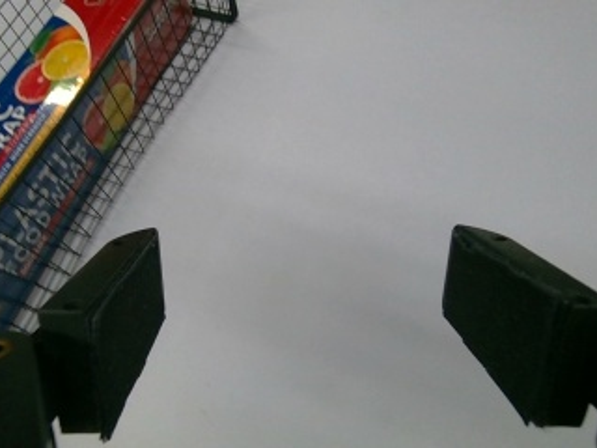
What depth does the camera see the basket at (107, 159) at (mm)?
It's about 258 mm away.
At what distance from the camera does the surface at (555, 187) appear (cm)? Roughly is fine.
Somewhere near 25 cm.
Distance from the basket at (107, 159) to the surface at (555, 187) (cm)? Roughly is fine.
I'd say 28 cm.
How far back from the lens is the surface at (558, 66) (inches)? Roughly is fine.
The camera is 11 in from the surface at (558, 66).
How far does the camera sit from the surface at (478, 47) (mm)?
It's about 290 mm away.
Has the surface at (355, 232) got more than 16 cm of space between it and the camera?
Yes
